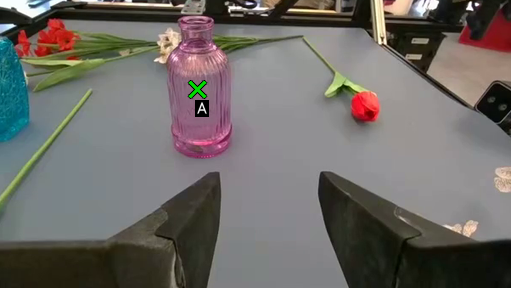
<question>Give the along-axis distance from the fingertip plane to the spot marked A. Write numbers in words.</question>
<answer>Fifteen centimetres.</answer>
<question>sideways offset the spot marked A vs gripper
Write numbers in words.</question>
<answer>Left: five centimetres.</answer>
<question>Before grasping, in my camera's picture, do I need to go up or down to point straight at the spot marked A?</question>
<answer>Up.</answer>
